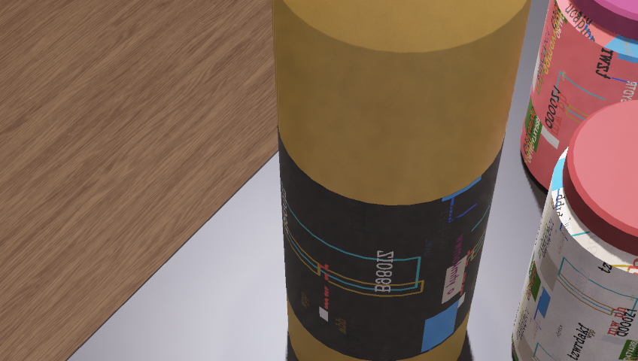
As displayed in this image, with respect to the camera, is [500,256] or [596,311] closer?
[596,311]

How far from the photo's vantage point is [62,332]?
1.535 metres

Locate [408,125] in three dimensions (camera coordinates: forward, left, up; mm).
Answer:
(358, -30, 18)

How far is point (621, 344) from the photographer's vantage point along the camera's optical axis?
448mm

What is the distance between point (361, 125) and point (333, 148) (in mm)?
19

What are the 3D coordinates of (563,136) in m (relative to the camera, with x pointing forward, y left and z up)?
(0.549, -0.123, 0.022)

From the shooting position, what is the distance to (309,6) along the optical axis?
33.8 centimetres

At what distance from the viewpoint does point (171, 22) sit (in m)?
1.925

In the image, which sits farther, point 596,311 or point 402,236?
point 596,311

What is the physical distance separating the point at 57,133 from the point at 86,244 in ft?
0.759

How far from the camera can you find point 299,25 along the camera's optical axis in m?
0.344

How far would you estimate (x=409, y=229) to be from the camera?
0.405m

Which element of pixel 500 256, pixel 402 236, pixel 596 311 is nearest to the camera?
pixel 402 236

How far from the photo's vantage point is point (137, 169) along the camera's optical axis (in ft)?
5.635

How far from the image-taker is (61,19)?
193.1cm

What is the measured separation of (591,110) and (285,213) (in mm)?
171

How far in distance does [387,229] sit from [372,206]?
1.5 cm

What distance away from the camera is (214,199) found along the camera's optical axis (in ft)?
5.511

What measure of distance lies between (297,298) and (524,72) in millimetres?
241

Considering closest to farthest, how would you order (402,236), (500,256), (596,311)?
(402,236) < (596,311) < (500,256)

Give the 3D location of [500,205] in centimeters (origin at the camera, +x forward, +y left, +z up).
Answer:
(58.6, -9.8, -1.4)

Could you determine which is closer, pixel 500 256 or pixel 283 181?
pixel 283 181

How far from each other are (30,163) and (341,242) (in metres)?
1.389
